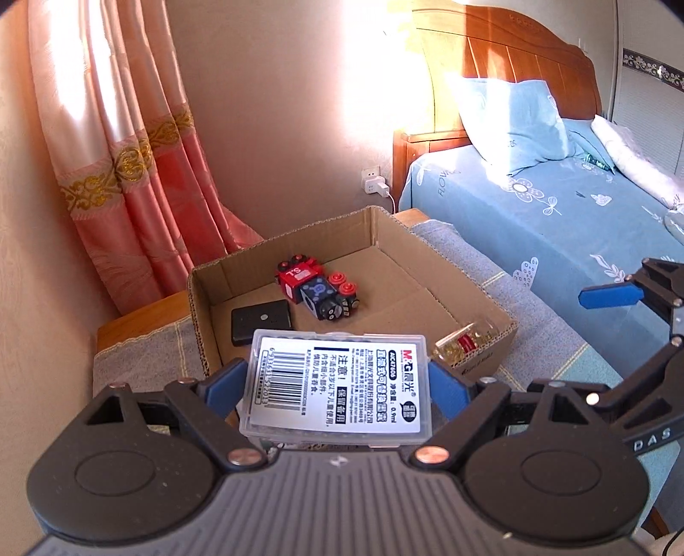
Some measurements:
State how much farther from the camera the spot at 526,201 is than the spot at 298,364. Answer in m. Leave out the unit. 0.634
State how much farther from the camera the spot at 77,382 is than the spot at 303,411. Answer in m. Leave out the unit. 0.154
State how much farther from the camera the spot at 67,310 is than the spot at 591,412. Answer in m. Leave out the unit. 0.253
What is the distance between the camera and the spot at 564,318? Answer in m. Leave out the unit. 0.630
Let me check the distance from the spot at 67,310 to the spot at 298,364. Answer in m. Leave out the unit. 0.390
